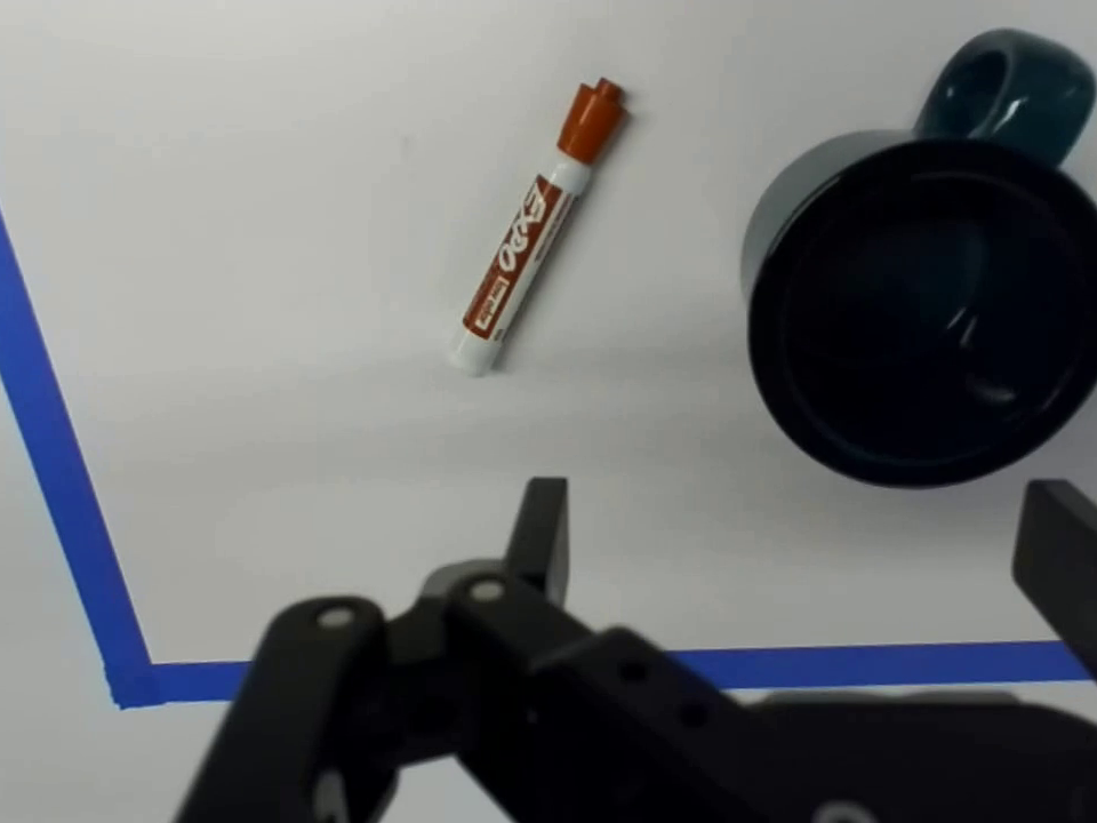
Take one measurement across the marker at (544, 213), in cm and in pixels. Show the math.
Real size ≈ 12.5 cm
Opposite edges: (464, 370), (611, 82)
Apparent size = √((611 − 464)² + (370 − 82)²) = 323 px
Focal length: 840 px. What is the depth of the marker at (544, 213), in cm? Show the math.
Depth = focal length × real size ÷ apparent size = 840 × 12.5 ÷ 323 = 32.5 cm
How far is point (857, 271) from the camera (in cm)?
29.6
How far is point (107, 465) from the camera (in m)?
0.370
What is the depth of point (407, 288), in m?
0.333
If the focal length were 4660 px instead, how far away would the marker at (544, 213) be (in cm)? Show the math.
Depth = focal length × real size ÷ apparent size = 4660 × 12.5 ÷ 323 = 180.3 cm
